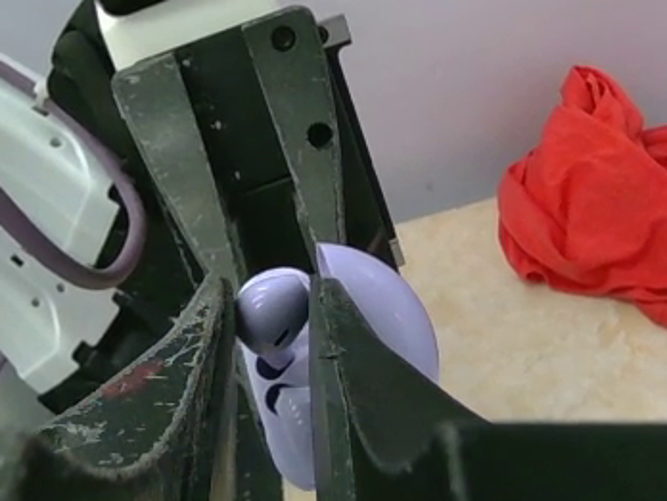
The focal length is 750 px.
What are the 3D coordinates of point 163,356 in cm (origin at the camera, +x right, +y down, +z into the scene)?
(-2.3, 1.4, 10.2)

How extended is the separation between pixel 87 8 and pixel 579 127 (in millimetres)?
456

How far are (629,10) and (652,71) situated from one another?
0.231 feet

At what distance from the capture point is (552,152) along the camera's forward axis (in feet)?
2.07

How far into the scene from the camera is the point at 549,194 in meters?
0.62

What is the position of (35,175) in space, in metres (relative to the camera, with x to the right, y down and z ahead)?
(-0.142, -0.036, 0.350)

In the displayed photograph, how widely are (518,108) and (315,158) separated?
1.858 ft

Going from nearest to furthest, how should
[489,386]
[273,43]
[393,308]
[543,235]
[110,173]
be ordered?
[393,308]
[273,43]
[110,173]
[489,386]
[543,235]

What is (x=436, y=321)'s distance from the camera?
62.0 centimetres

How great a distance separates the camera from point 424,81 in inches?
27.98

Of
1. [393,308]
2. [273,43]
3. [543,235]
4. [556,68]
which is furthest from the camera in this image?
[556,68]

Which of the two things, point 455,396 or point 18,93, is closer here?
point 18,93

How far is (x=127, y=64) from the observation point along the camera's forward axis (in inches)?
9.37

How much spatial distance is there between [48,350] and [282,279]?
33.1 centimetres

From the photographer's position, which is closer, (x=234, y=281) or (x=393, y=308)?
(x=393, y=308)

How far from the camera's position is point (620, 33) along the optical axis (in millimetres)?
704

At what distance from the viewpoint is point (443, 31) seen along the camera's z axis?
686 millimetres

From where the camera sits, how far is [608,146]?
60.4 cm

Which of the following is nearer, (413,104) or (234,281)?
(234,281)

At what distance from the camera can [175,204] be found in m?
0.21

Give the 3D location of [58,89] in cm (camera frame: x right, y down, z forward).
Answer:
(-12.1, -7.1, 32.2)

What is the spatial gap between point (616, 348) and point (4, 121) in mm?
430

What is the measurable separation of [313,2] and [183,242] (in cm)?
48.9
